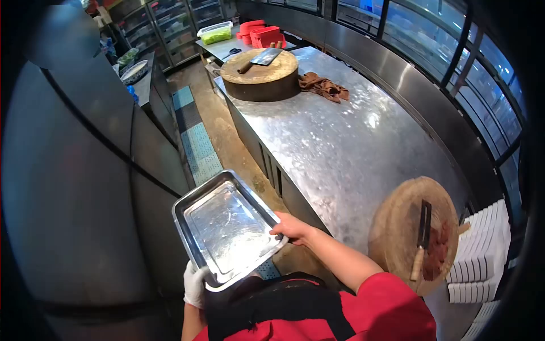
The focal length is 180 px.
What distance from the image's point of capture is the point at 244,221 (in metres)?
0.507

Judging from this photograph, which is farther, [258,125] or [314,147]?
[258,125]

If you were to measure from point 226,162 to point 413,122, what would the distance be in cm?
143.2

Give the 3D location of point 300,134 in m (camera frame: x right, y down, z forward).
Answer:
(0.136, -0.149, 0.677)

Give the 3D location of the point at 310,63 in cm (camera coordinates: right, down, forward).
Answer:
(27.3, -67.4, 91.1)

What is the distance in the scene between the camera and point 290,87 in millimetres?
748

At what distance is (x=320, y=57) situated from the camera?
90.5 cm

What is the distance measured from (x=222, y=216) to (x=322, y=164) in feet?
1.286

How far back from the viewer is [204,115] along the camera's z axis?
1800 mm

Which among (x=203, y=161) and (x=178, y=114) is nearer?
(x=203, y=161)

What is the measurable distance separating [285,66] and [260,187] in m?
0.922

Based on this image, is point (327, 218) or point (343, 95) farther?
point (343, 95)

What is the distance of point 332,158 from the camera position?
2.033 feet

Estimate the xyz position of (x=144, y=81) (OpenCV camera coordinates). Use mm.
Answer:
(-1092, -808, 1122)

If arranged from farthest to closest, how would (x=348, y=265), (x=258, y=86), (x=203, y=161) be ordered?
(x=203, y=161), (x=258, y=86), (x=348, y=265)

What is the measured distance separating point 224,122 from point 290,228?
155.0 cm

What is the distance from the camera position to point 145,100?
940 millimetres

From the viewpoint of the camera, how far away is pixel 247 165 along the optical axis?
148.2 cm

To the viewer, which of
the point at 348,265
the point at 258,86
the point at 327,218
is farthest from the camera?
the point at 258,86

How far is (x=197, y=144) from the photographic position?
64.60 inches

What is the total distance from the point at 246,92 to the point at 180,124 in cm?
139.2

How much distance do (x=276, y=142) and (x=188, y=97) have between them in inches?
73.39

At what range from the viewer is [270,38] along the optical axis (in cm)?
89.6
